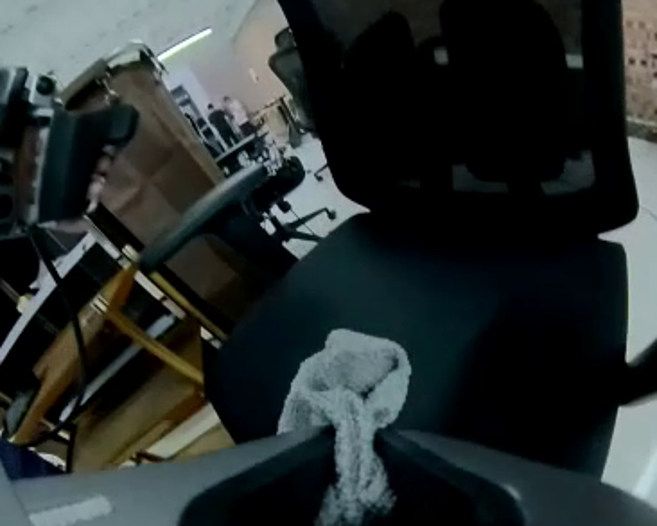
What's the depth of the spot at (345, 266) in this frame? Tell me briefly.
436 millimetres.
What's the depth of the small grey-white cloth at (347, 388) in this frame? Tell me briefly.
99 millimetres.
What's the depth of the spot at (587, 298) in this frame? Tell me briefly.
210 millimetres.
